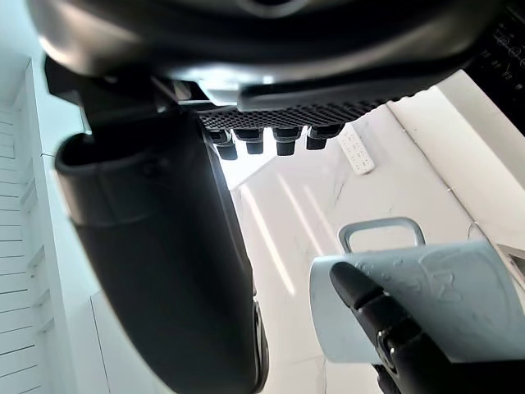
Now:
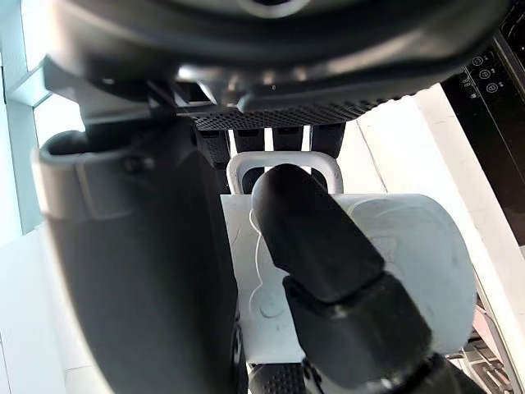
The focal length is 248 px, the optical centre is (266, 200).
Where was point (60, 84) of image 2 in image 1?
on the gripper
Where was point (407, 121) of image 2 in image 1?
[451, 125]
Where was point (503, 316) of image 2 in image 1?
out of view
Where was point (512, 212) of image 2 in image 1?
out of view
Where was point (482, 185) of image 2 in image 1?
out of view
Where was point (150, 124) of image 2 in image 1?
on the gripper
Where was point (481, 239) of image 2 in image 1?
out of view
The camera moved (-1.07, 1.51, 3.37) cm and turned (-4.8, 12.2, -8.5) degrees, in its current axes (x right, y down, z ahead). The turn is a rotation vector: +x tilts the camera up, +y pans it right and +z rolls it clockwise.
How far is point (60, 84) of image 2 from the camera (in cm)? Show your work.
Same point in image 1: it moves with the camera, so can't triangulate
Estimated depth ~ 4.5 cm
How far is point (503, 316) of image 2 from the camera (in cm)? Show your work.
Same point in image 1: out of view, so can't triangulate
Estimated depth ~ 35.2 cm
